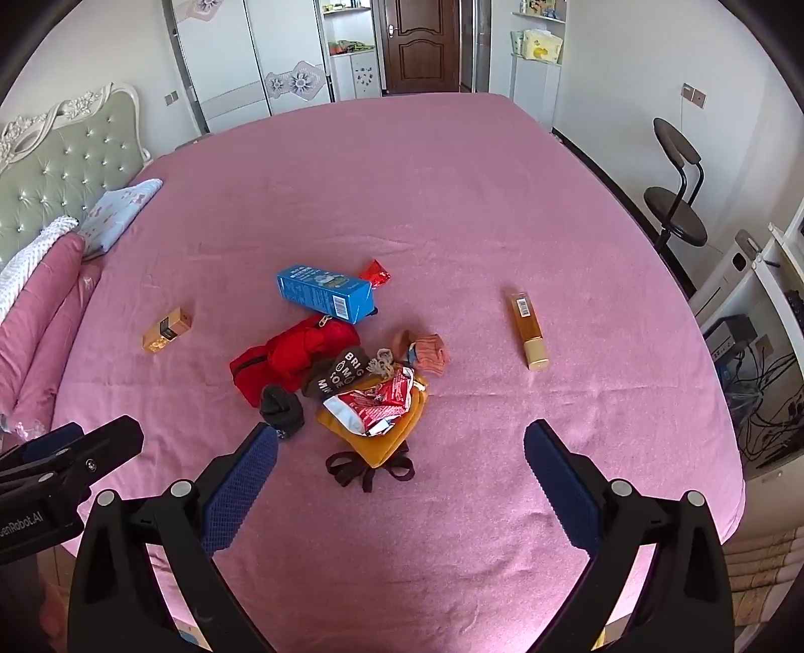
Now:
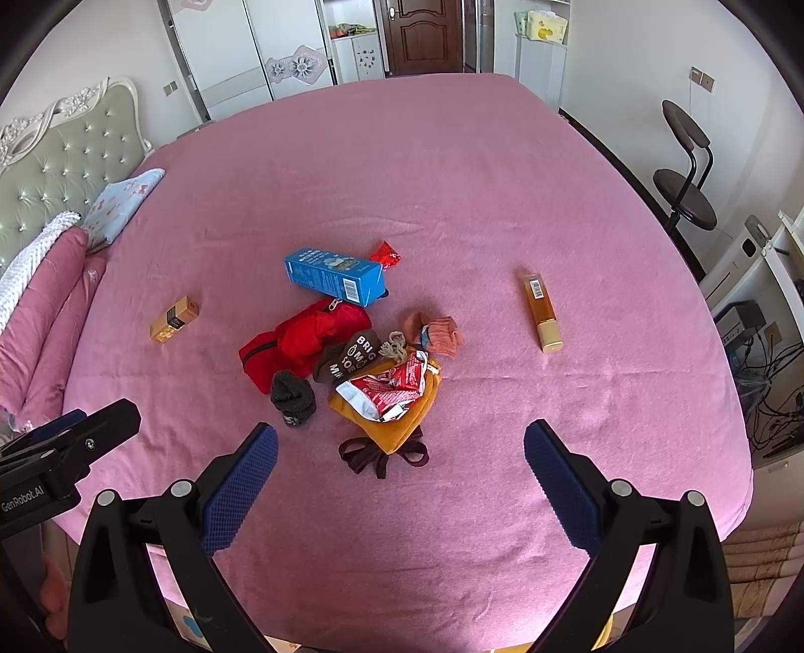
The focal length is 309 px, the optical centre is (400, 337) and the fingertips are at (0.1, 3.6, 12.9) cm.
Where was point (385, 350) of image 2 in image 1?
[372, 366]
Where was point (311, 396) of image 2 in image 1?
[299, 409]
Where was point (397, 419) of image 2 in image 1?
[383, 434]
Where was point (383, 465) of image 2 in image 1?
[369, 479]
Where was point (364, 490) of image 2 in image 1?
[350, 503]
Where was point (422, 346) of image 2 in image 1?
[409, 363]
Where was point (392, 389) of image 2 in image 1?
[379, 404]
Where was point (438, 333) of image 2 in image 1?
[425, 351]
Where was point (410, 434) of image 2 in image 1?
[396, 448]
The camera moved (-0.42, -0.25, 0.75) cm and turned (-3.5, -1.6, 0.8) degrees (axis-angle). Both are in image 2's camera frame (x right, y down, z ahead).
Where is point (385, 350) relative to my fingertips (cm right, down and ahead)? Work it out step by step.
Same point in image 1: (372, 366)
Lens distortion: small
With the camera's turn undone = (372, 366) rotated by (3.5, 1.6, -0.8) degrees = (381, 347)
Shift in x = 381 - 385 = -4 px, too small to triangulate
Estimated depth ≈ 38.9 cm
Right of the camera = (x - centre x) · depth / focal length = (385 - 400) · 38.9 / 309 = -1.9 cm
Down from the camera = (y - centre y) · depth / focal length = (350 - 337) · 38.9 / 309 = 1.6 cm
From the fingertips = (right, down, depth) - fingertips = (-1.9, 1.6, 38.9) - (0.1, 3.6, 12.9) = (-2.0, -2.0, 26.0) cm
Between the fingers? no
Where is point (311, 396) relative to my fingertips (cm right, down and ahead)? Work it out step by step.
Same point in image 1: (299, 409)
Lens distortion: small
With the camera's turn undone = (299, 409) rotated by (3.5, 1.6, -0.8) degrees = (311, 390)
Shift in y = 390 - 396 = -6 px, too small to triangulate
Estimated depth ≈ 36.4 cm
Right of the camera ≈ -10.9 cm
Down from the camera ≈ 7.2 cm
From the fingertips = (right, down, depth) - fingertips = (-10.9, 7.2, 36.4) - (0.1, 3.6, 12.9) = (-11.0, 3.6, 23.5) cm
Between the fingers? no
